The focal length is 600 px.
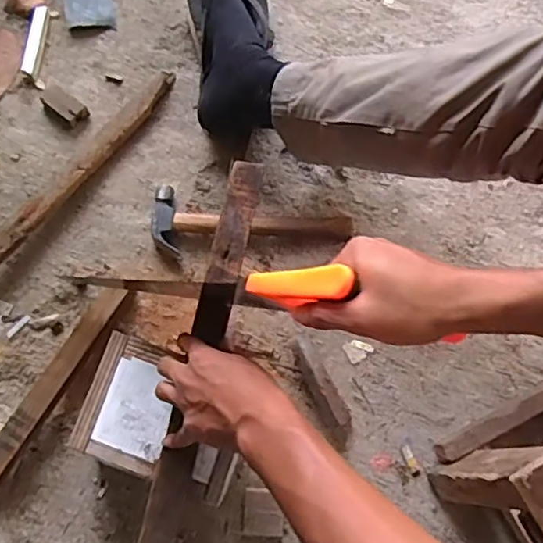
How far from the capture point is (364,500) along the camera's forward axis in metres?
0.37

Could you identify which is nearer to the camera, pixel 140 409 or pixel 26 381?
pixel 140 409

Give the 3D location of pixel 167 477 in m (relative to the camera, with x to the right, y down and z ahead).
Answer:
(-0.097, 0.193, 0.565)

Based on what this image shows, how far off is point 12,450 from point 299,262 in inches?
15.24

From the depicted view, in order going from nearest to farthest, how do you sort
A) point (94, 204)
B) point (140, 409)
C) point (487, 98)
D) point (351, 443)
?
point (487, 98) < point (140, 409) < point (351, 443) < point (94, 204)

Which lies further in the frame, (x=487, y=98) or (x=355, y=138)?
(x=355, y=138)

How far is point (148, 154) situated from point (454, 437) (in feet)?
1.65

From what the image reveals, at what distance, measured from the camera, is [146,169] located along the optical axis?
776 millimetres

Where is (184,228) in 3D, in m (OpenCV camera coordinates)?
(-0.107, -0.053, 0.735)

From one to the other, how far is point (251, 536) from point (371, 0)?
72.6cm

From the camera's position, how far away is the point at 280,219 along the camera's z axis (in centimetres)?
75.1

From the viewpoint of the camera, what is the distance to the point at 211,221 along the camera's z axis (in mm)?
737

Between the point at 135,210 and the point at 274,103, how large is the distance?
0.22m

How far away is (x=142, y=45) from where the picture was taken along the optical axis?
831 millimetres

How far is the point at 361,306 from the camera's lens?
398mm

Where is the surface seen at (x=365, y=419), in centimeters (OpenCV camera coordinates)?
(10.6, 16.9, 69.3)

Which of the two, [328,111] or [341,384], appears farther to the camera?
[341,384]

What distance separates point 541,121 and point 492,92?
55 mm

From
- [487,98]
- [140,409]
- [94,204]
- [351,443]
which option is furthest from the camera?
[94,204]

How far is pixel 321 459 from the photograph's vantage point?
1.301 feet

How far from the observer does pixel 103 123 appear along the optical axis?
2.625 feet

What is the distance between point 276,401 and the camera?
1.484ft

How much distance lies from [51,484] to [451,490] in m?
0.43
